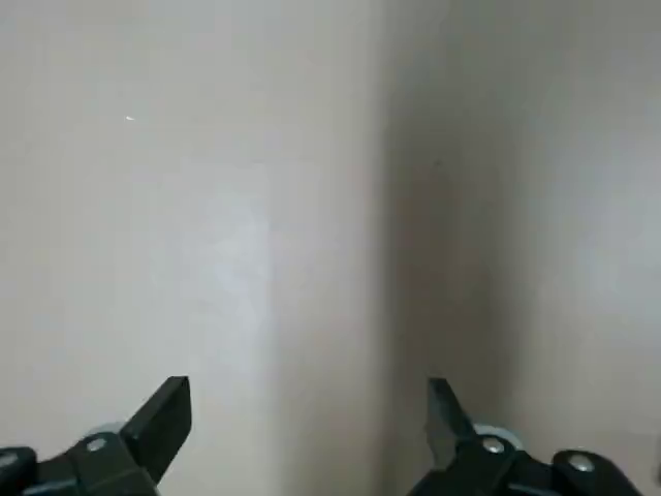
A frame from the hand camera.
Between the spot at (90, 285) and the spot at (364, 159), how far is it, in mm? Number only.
362

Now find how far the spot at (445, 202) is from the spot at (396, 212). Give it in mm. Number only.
57

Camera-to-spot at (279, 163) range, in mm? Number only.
449

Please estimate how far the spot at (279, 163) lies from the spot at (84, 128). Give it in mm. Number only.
223

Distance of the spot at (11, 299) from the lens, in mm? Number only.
492

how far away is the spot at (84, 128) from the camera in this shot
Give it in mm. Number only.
446

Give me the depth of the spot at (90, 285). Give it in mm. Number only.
485

